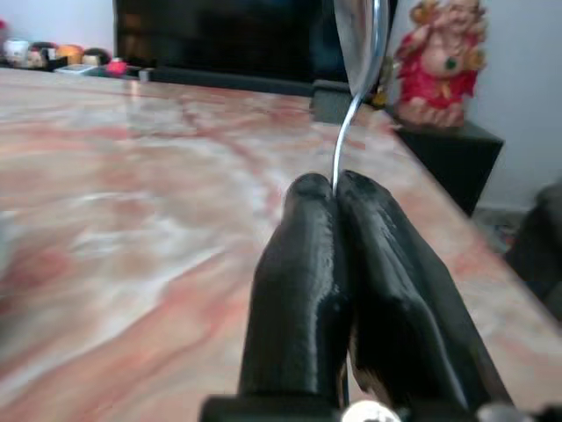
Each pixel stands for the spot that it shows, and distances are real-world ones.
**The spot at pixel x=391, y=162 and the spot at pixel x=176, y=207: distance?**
11.8 inches

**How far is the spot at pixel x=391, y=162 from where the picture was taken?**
18.6 inches

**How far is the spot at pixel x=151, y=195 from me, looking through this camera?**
12.3 inches

